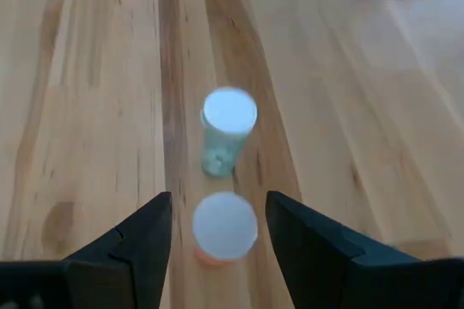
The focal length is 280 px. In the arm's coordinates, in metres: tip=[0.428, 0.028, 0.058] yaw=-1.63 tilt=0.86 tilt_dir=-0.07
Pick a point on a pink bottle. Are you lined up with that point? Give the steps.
Pink bottle: at (224, 227)
Going straight down, the gripper lands at: (222, 206)
Error right in the picture ≈ 0.001 m
Error up in the picture ≈ -0.009 m
Picture right, in the arm's axes = (cos(yaw), sin(yaw)) = (cos(-1.63), sin(-1.63)) = (-0.059, -0.998)
Picture up, in the arm's axes = (-sin(yaw), cos(yaw)) = (0.998, -0.059)
Move = error right · picture right + error up · picture up = 0.001 · (-0.059, -0.998) + (-0.009) · (0.998, -0.059) = (-0.009, 0.000) m
Goal = tip + move = (0.428, 0.028) + (-0.009, 0.000) = (0.419, 0.028) m
Distance to move = √((-0.009)² + 0.000²) = 0.009 m
Lined up (within 0.02 m)? 0.009 < 0.02, so yes
